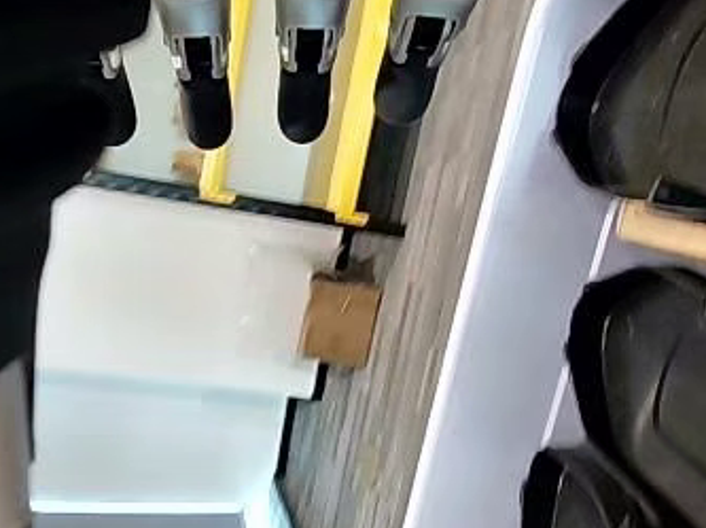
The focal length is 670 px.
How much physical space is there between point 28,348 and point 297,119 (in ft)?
0.392

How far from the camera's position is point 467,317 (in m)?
0.417

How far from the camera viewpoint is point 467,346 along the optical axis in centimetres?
41.9

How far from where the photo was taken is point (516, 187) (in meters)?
0.395

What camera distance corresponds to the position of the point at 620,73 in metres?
0.357

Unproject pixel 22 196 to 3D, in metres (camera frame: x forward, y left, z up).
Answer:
(0.055, 0.029, 0.006)

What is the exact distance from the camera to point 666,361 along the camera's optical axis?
32.8cm

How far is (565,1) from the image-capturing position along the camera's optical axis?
367mm

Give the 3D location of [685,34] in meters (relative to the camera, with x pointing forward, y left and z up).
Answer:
(0.315, -0.145, 0.102)

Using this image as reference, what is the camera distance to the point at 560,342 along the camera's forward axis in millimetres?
408

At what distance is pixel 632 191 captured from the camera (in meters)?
0.334

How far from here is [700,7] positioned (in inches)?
12.21

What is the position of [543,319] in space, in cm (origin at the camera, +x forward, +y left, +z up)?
(40.8, -10.9, -3.2)
